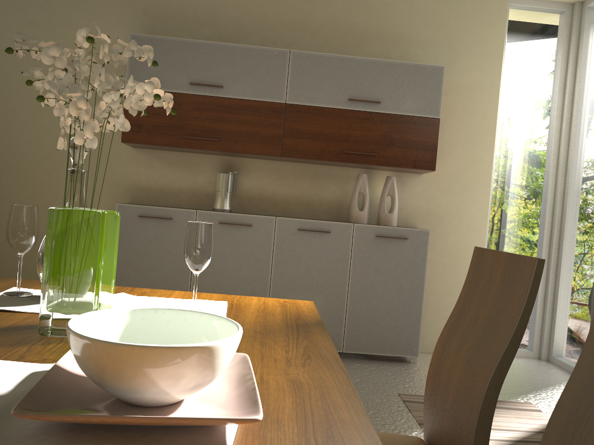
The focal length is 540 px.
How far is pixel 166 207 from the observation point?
3.89m

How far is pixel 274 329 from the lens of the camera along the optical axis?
1.26 meters

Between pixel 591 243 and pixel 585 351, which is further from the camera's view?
pixel 591 243

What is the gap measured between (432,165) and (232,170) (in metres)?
1.55

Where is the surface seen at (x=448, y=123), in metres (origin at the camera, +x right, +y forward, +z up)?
(1.23, 4.33, 0.80)

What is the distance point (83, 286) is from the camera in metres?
1.03

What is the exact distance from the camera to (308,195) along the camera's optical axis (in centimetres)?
429

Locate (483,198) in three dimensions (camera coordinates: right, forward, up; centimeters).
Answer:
(152, 436, 20)

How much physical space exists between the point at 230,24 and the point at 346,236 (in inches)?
75.0

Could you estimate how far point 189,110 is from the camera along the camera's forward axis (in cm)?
388

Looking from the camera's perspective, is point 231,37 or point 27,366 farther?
point 231,37

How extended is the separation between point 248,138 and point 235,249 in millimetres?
817

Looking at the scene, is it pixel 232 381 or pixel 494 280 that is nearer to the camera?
pixel 232 381

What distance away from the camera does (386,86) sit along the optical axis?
13.0 feet

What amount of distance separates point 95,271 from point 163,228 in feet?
9.58

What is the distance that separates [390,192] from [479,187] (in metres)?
0.80

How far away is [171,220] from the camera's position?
12.8 feet

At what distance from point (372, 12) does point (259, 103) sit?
1249 millimetres

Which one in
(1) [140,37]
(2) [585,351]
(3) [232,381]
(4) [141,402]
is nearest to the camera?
(4) [141,402]

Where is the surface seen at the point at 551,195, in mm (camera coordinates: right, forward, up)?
(2140, 4495, 231)

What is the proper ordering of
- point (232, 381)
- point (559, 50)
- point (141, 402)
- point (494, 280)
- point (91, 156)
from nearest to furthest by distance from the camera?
point (141, 402) < point (232, 381) < point (494, 280) < point (91, 156) < point (559, 50)

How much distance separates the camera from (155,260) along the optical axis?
3.90m

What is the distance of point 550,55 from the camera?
448 cm
